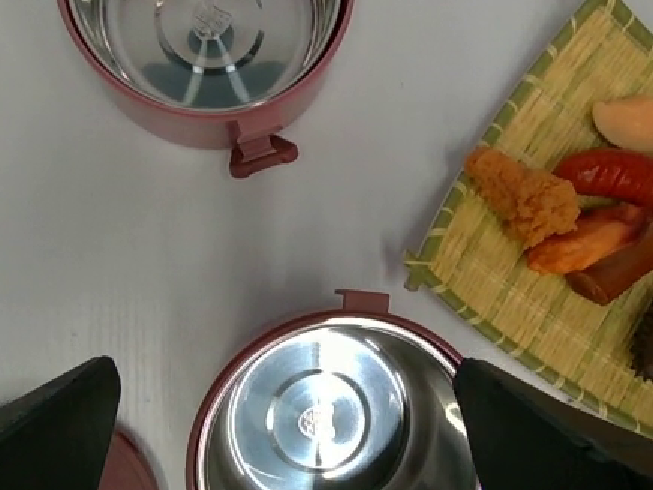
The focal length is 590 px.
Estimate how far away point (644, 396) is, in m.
0.36
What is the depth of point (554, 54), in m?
0.35
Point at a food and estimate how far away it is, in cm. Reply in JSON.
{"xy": [634, 177], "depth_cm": 33.5}
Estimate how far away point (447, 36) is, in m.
0.35
